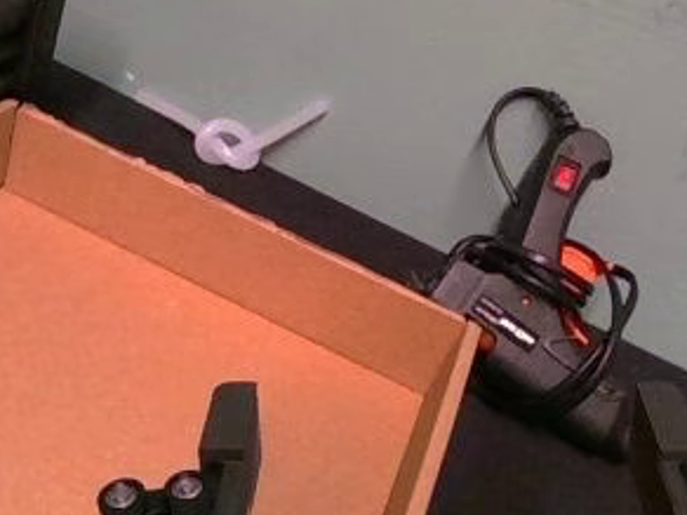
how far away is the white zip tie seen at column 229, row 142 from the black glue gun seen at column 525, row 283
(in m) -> about 0.165 m
